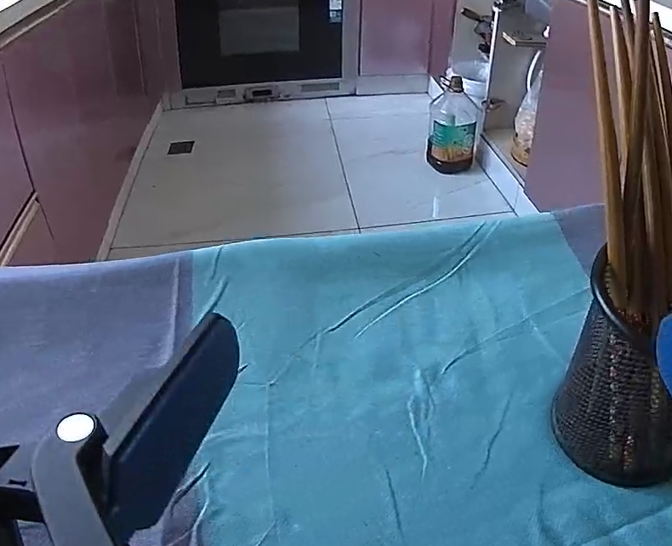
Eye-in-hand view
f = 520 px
Camera distance of the spot at pixel [242, 130]? In metres, please.
=> 2.10
Camera distance of the spot at pixel [471, 319]? In metres, please.
=> 0.30
Camera distance of the spot at pixel [115, 58]? In metres, please.
=> 1.52
Camera distance of the spot at pixel [489, 174]? In metres, please.
=> 1.78
Camera distance of the spot at pixel [186, 218]? In metres, please.
=> 1.64
Camera distance of the spot at pixel [245, 309]? In metres, please.
=> 0.30
How far are the spot at pixel [242, 130] and the spot at pixel [186, 218] from each other? In metres, please.
=> 0.63
Along the viewing direction, how far away is the spot at pixel [397, 369]? In metres, please.
=> 0.27
